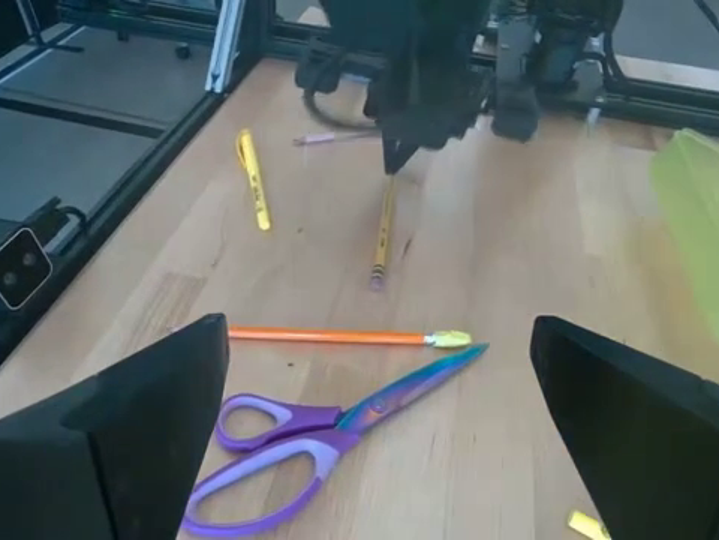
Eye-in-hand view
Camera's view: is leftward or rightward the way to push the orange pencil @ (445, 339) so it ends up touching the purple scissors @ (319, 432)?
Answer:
Leftward
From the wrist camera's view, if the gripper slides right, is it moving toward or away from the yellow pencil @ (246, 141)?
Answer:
Away from
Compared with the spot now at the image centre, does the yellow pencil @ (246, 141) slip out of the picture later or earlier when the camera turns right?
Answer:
Earlier
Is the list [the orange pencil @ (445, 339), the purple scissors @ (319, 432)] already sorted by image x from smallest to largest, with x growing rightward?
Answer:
No
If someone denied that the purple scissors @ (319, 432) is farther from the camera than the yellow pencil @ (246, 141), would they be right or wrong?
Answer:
Right
